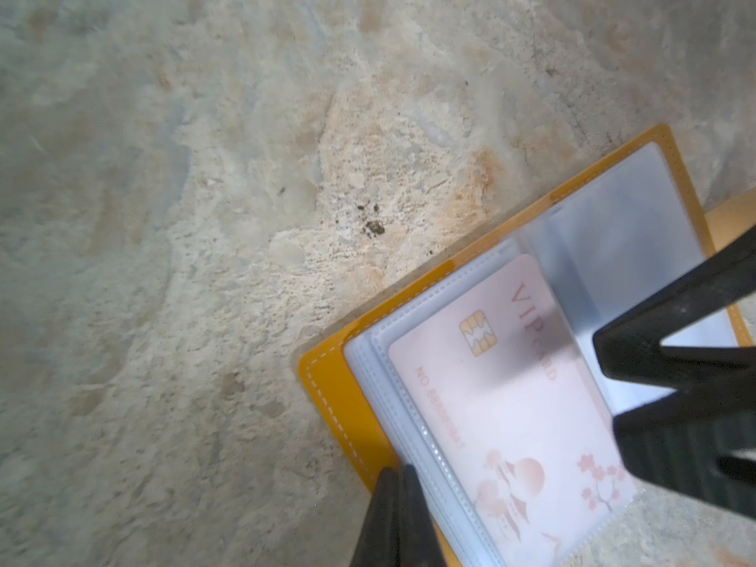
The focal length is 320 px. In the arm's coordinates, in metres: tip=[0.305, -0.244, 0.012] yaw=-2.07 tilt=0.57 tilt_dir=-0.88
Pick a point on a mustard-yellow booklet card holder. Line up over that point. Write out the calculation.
Mustard-yellow booklet card holder: pixel (326, 392)
Going straight down, the gripper lands at: (387, 474)
Offset right in the image ≈ -0.019 m
Offset up in the image ≈ 0.025 m
Image right, in the arm's axes = (cos(yaw), sin(yaw)) = (cos(-2.07), sin(-2.07)) = (-0.479, -0.878)
Image up, in the arm's axes = (-sin(yaw), cos(yaw)) = (0.878, -0.479)
Move = offset right * image right + offset up * image up = -0.019 * (-0.479, -0.878) + 0.025 * (0.878, -0.479) = (0.031, 0.005) m
New position = tip + move = (0.305, -0.244) + (0.031, 0.005) = (0.336, -0.239) m
Distance to move = sqrt(0.031^2 + 0.005^2) = 0.031 m
Already lined up (within 0.02 m)? 0.031 >= 0.02, so no
